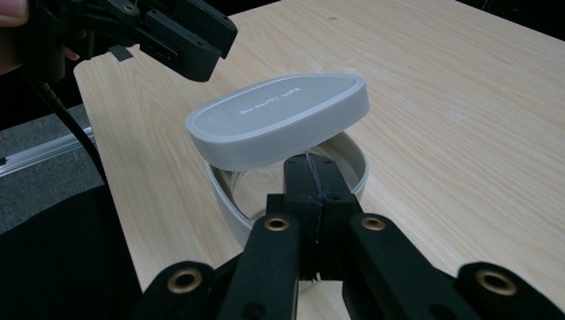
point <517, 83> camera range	34.3 cm.
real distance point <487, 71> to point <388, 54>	12.2 cm.
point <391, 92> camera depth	33.9 cm.
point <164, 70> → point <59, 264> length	25.8 cm.
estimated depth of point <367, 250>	6.3 cm.
